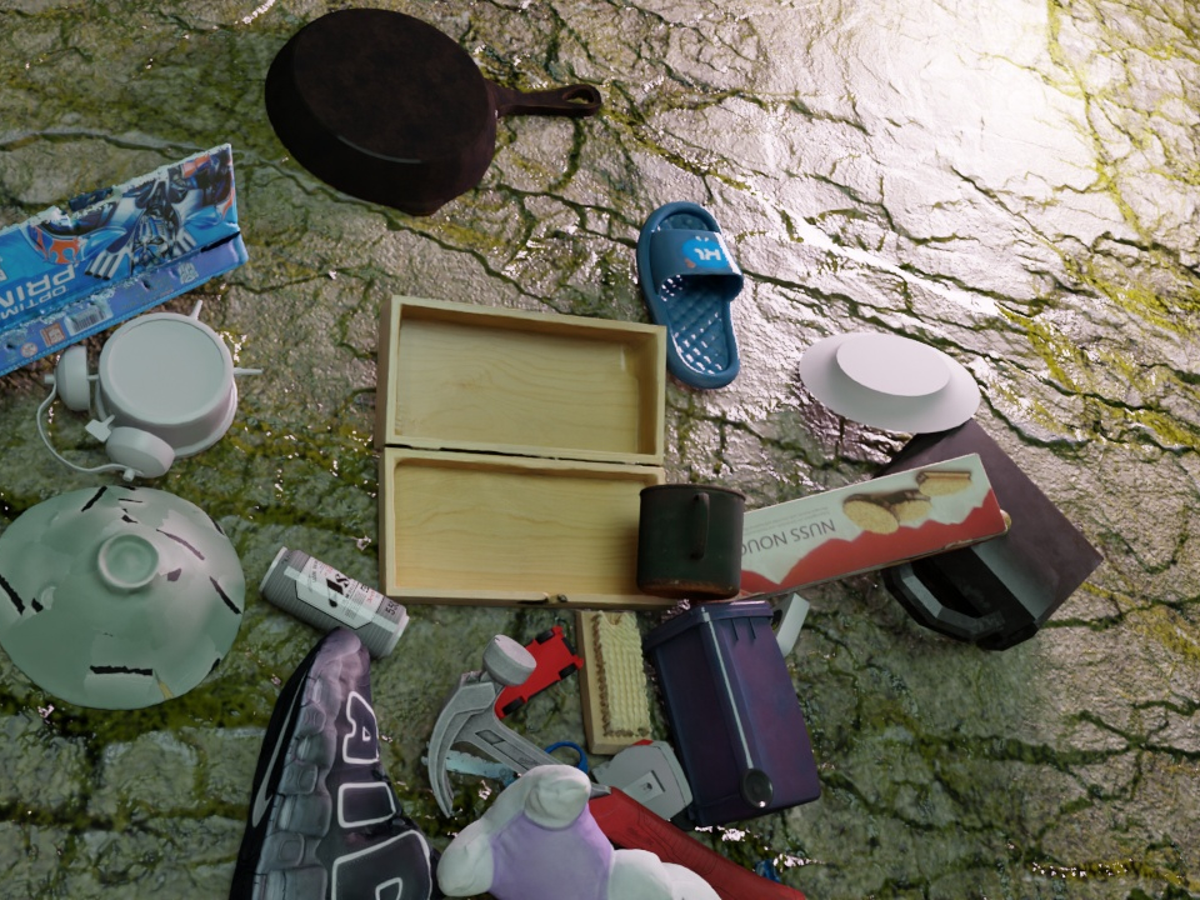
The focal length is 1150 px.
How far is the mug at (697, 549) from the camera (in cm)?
89.8
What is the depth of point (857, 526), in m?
0.953
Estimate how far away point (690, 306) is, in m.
1.081
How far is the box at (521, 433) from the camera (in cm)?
95.1
